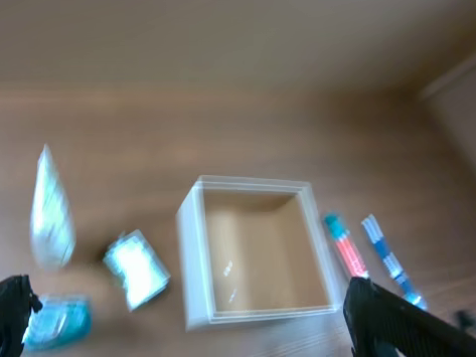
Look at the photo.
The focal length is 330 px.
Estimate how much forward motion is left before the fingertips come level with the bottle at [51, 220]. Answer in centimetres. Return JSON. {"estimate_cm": 20.0}
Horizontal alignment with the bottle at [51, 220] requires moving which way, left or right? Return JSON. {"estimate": "left"}
